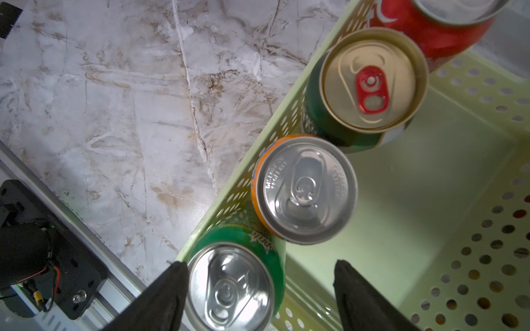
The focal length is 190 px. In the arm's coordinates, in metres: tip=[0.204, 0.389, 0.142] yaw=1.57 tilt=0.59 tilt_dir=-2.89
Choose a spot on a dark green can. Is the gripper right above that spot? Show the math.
Dark green can: pixel (236, 264)
Spot straight below the gripper: (264, 263)
Offset right in the picture ≈ -0.016 m
Offset up in the picture ≈ -0.001 m
Picture right, in the arm's axes = (cos(yaw), sin(yaw)) = (cos(1.57), sin(1.57)) = (0.001, 1.000)
Picture up, in the arm's axes = (-sin(yaw), cos(yaw)) = (-1.000, 0.001)
Move = offset right × picture right + offset up × picture up = -0.016 × (0.001, 1.000) + (-0.001) × (-1.000, 0.001) = (0.001, -0.016) m
New position = tip + move = (0.204, 0.389) + (0.001, -0.016) = (0.205, 0.373) m
Length of the move = √(0.001² + (-0.016)²) = 0.016 m
Lined up (within 0.02 m)? 0.016 < 0.02, so yes
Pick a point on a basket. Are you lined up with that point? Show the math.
Basket: pixel (435, 238)
Spot straight below the gripper: (264, 263)
Offset right in the picture ≈ 0.160 m
Offset up in the picture ≈ -0.009 m, ignoring height (the point only appears above the landing spot because of the viewpoint)
Picture right, in the arm's axes = (cos(yaw), sin(yaw)) = (cos(1.57), sin(1.57)) = (0.001, 1.000)
Picture up, in the arm's axes = (-sin(yaw), cos(yaw)) = (-1.000, 0.001)
Move = offset right × picture right + offset up × picture up = 0.160 × (0.001, 1.000) + (-0.009) × (-1.000, 0.001) = (0.009, 0.160) m
New position = tip + move = (0.204, 0.389) + (0.009, 0.160) = (0.213, 0.549) m
Length of the move = √(0.009² + 0.160²) = 0.160 m
Lined up (within 0.02 m)? 0.160 ≥ 0.02, so no
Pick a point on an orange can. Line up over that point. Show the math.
Orange can: pixel (304, 181)
Spot straight below the gripper: (264, 263)
Offset right in the picture ≈ 0.022 m
Offset up in the picture ≈ 0.043 m
Picture right, in the arm's axes = (cos(yaw), sin(yaw)) = (cos(1.57), sin(1.57)) = (0.001, 1.000)
Picture up, in the arm's axes = (-sin(yaw), cos(yaw)) = (-1.000, 0.001)
Move = offset right × picture right + offset up × picture up = 0.022 × (0.001, 1.000) + 0.043 × (-1.000, 0.001) = (-0.043, 0.022) m
New position = tip + move = (0.204, 0.389) + (-0.043, 0.022) = (0.161, 0.411) m
Length of the move = √((-0.043)² + 0.022²) = 0.048 m
Lined up before moving (within 0.02 m)? 0.048 ≥ 0.02, so no
